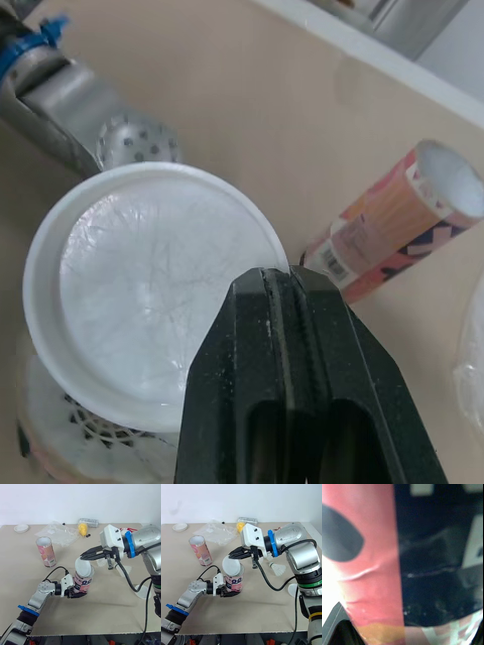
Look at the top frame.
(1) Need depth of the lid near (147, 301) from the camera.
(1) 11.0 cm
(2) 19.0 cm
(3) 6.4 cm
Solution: 1
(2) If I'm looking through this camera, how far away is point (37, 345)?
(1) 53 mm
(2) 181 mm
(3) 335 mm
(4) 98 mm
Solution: 4
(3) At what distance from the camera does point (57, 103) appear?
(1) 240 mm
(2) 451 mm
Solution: 1
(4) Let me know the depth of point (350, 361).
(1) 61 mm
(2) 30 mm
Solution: 1
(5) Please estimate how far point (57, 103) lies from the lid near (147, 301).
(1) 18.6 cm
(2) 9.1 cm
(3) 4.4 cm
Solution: 1
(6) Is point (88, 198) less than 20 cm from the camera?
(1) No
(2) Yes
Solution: 2
